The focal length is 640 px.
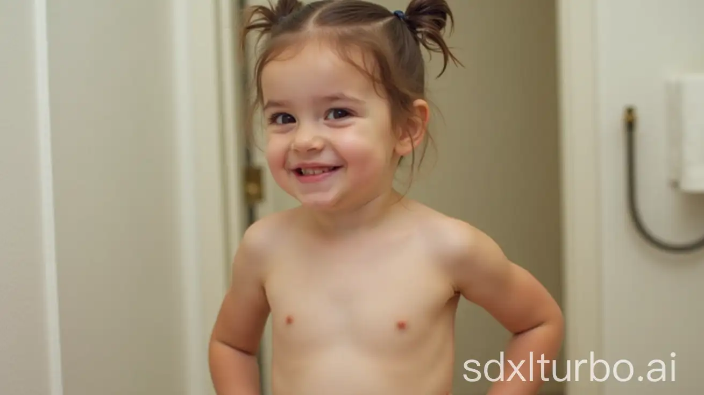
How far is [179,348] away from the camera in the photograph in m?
1.21

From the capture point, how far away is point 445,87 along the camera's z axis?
1538 mm

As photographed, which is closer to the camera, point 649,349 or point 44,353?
point 44,353

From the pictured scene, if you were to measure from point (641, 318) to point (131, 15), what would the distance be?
0.98 m

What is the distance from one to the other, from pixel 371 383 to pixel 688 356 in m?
0.67

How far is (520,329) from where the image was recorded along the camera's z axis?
2.53ft

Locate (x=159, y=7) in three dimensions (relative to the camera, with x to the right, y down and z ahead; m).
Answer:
(-0.35, -0.34, 1.16)

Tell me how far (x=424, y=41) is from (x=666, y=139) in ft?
1.77

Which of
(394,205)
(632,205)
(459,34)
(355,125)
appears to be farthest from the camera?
(459,34)

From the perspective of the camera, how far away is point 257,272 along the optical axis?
2.56 ft

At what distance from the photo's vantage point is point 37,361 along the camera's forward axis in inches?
31.4

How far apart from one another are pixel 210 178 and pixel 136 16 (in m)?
0.32

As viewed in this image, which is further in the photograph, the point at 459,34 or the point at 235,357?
the point at 459,34

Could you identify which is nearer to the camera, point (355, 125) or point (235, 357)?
point (355, 125)

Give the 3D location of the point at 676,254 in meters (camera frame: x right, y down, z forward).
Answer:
(0.54, 0.10, 1.07)

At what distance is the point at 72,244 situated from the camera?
2.82 ft

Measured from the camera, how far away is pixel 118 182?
3.24ft

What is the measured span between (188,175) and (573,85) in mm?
715

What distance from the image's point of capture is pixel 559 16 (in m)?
1.13

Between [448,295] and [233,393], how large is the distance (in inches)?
11.4

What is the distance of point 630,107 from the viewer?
1060 mm

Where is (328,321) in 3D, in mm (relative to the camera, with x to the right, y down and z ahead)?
(-26, 136, 712)

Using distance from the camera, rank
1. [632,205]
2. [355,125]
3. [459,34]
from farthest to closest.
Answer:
[459,34] → [632,205] → [355,125]
